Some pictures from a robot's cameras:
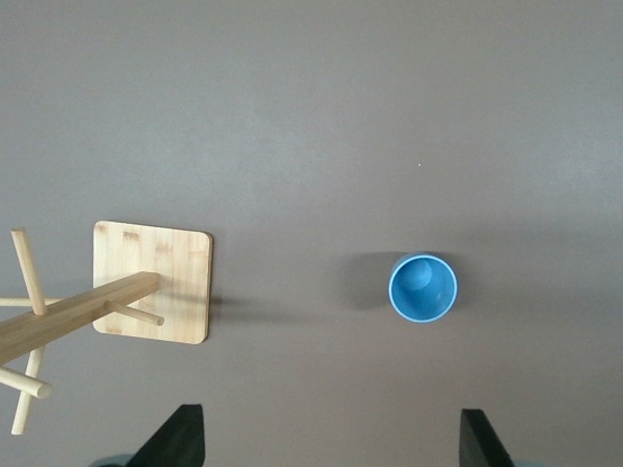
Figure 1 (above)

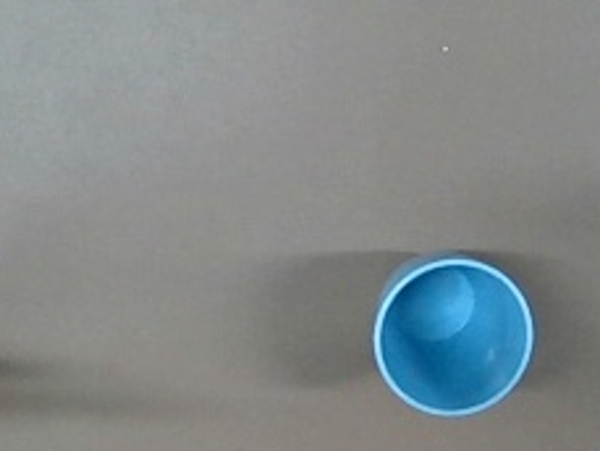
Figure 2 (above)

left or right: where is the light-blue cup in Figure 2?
right
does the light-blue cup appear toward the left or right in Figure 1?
right
